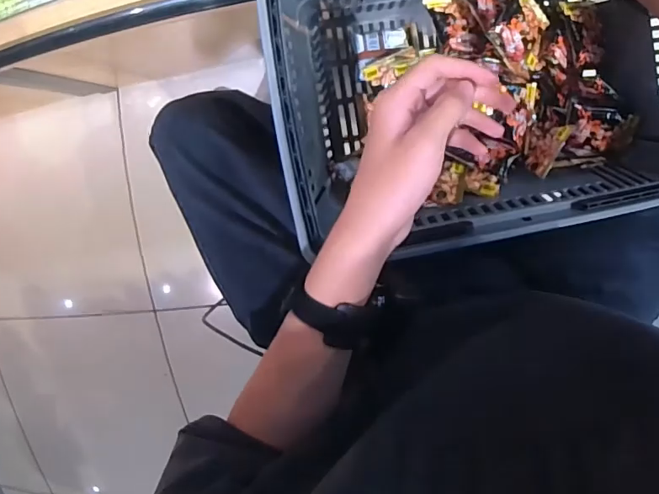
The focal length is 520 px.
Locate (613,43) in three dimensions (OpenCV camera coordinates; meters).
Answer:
(0.374, -0.265, 0.573)

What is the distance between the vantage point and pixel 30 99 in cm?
109.3

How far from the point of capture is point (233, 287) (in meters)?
0.557

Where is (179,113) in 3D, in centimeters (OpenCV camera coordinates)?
(-17.8, -14.9, 57.5)

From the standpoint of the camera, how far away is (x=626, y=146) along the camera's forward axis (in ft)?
2.001

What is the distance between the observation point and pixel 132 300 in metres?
1.227

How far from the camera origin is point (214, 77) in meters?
1.023

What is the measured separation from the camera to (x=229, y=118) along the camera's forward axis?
0.570 metres

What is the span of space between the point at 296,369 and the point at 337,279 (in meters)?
0.080

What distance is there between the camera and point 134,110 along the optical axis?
1.084 m

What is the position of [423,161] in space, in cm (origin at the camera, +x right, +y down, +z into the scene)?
(6.1, -5.5, 32.7)

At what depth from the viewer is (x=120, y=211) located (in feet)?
3.791

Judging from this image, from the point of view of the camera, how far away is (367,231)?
343 millimetres
